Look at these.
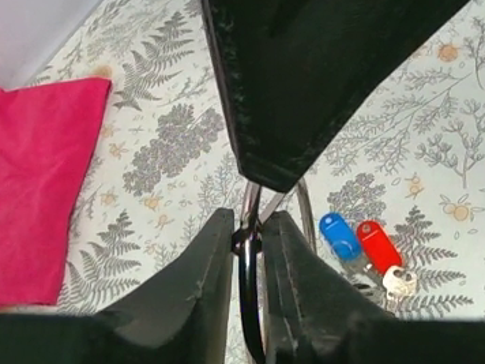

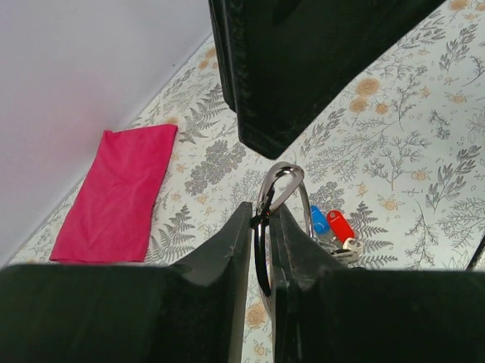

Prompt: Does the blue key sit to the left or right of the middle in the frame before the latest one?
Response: right

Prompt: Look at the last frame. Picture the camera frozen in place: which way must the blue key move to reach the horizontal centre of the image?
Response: left

